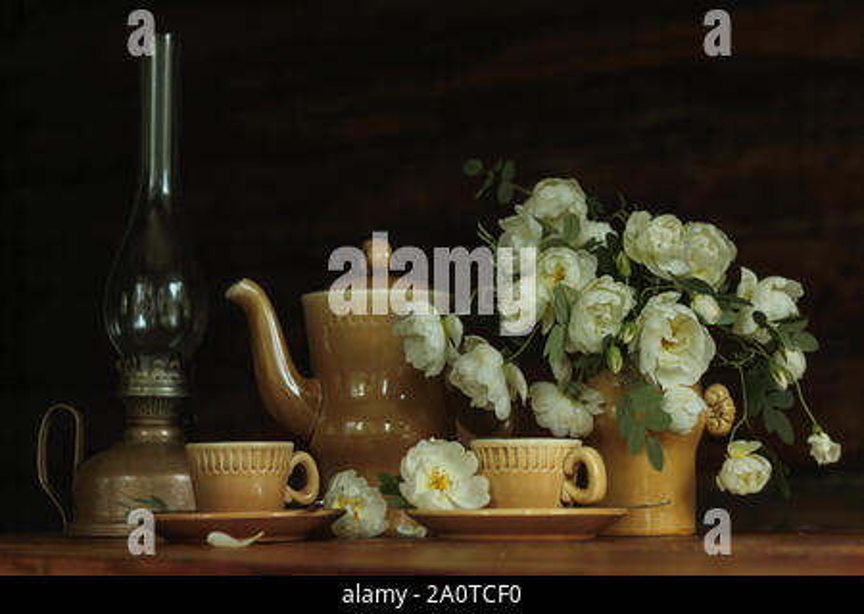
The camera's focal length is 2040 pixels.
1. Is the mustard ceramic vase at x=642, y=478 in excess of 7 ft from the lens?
No
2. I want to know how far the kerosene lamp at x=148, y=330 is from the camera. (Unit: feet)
4.9 ft
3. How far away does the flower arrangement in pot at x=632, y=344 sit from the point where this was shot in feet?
4.3 ft
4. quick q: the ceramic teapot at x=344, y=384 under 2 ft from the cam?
No
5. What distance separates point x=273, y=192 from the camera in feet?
5.7 ft
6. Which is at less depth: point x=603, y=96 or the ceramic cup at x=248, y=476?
The ceramic cup at x=248, y=476
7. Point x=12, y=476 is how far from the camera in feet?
5.9 ft
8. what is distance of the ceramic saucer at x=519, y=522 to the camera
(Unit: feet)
4.1 ft
